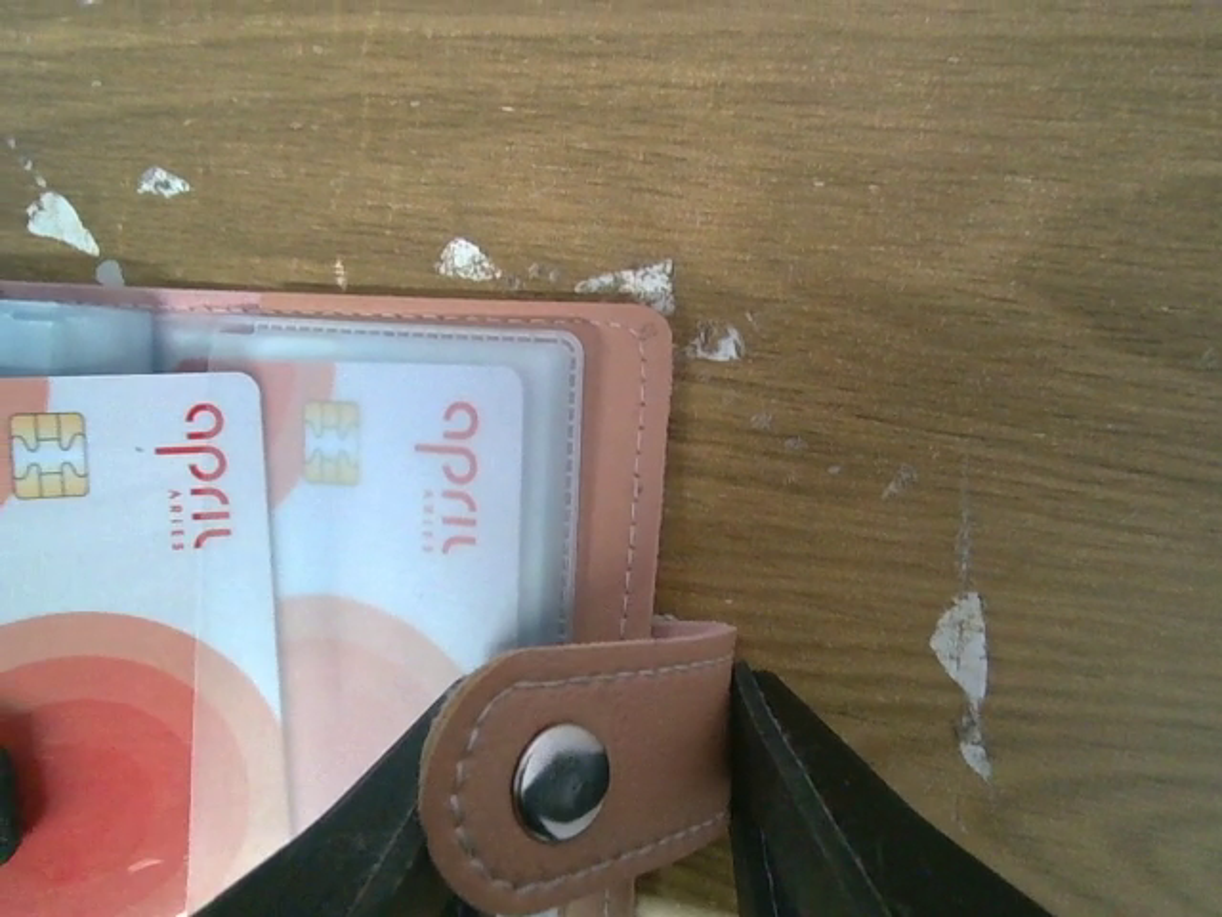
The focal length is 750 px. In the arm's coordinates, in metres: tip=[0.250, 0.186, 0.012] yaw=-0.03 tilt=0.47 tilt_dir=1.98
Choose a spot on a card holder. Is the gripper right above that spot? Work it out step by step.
Card holder: at (583, 367)
Going straight down, the gripper lands at: (617, 718)
Error right in the picture ~ -0.003 m
Error up in the picture ~ 0.045 m
Picture right, in the arm's axes = (cos(yaw), sin(yaw)) = (cos(-0.03), sin(-0.03)) = (1.000, -0.030)
Picture up, in the arm's axes = (-sin(yaw), cos(yaw)) = (0.030, 1.000)
Move = error right * picture right + error up * picture up = -0.003 * (1.000, -0.030) + 0.045 * (0.030, 1.000) = (-0.002, 0.045) m
New position = tip + move = (0.250, 0.186) + (-0.002, 0.045) = (0.248, 0.231) m
Length of the move = sqrt((-0.002)**2 + 0.045**2) = 0.045 m
Lined up (within 0.02 m)? 0.045 >= 0.02, so no
